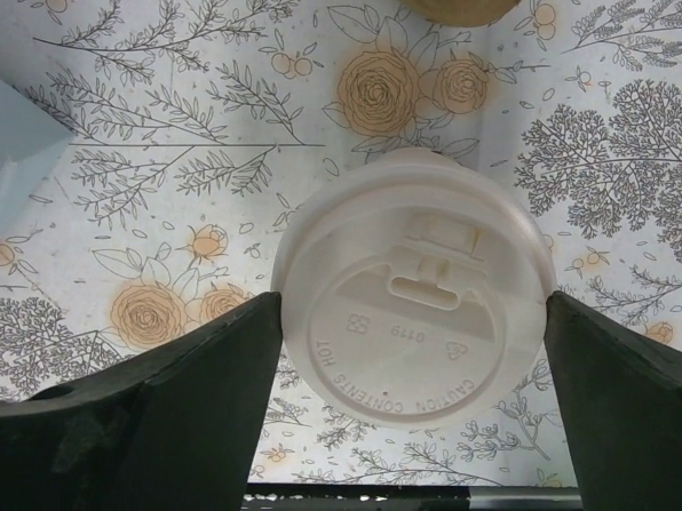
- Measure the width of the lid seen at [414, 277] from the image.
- approximately 8.2 cm
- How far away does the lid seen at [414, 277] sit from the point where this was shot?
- approximately 13.8 cm
